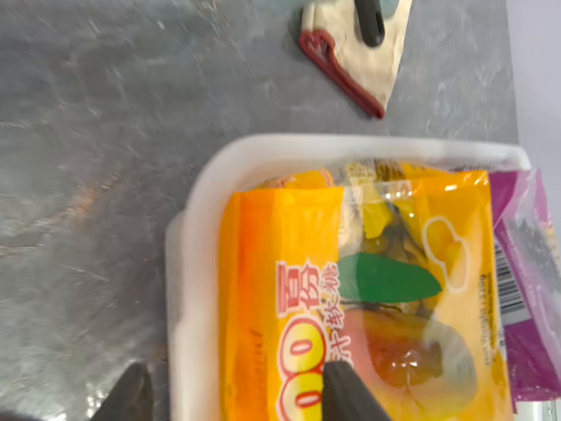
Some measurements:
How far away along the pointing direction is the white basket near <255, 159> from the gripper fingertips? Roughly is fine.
Still 66 mm.
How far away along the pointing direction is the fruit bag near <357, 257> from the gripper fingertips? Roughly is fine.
Still 60 mm.
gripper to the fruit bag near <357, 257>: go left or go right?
For the fruit bag near <357, 257>, it's right.
